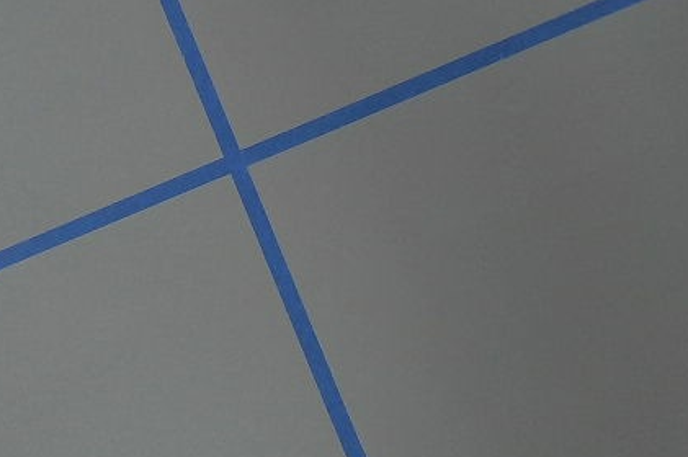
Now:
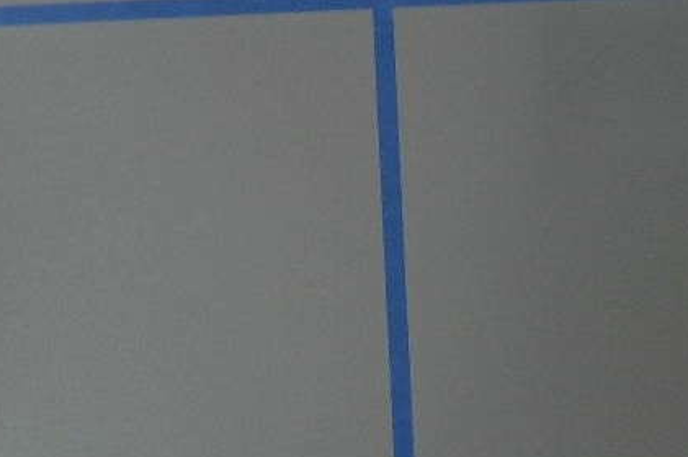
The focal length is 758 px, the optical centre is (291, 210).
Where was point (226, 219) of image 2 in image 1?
[173, 388]
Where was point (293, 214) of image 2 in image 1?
[227, 364]
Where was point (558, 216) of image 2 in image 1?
[445, 288]
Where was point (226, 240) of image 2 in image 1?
[179, 406]
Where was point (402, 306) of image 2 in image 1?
[345, 409]
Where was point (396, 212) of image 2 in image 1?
[311, 333]
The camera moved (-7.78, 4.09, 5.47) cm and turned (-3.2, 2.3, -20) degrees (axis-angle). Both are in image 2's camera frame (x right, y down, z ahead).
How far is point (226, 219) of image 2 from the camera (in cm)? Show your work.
In image 1: (173, 388)
Lens distortion: small
Without the rotation = (173, 388) rotated by (3.2, -2.3, 20) degrees = (97, 290)
Disparity in x = 97 - 226 = -129 px
Pixels from centre = 97 - 291 = -194 px
Depth = (focal length * move right - pixels from centre * move ahead) / disparity = (758 * (-7.78) - (-194) * 5.47) / (-129) = (-5897.24 - (-1061.18)) / (-129) = -4836.06 / (-129) = 37.5 cm
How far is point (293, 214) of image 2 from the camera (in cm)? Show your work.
In image 1: (227, 364)
Lens distortion: small
Without the rotation = (227, 364) rotated by (3.2, -2.3, 20) degrees = (156, 286)
Disparity in x = 156 - 293 = -137 px
Pixels from centre = 156 - 291 = -135 px
Depth = (focal length * move right - pixels from centre * move ahead) / disparity = (758 * (-7.78) - (-135) * 5.47) / (-137) = (-5897.24 - (-738.45)) / (-137) = -5158.79 / (-137) = 37.7 cm
